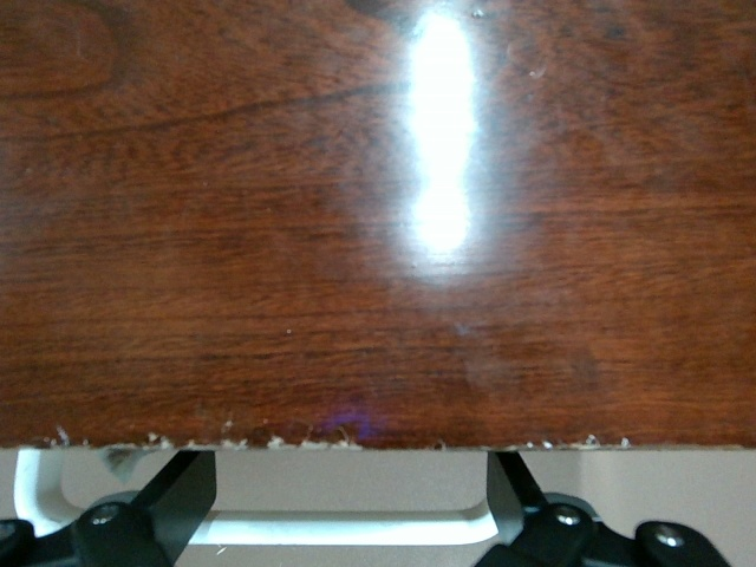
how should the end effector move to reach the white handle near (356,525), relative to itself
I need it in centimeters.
right: 0.2, down: 1.3, back: 1.7
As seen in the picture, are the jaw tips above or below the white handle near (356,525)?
above
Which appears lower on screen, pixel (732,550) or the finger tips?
pixel (732,550)
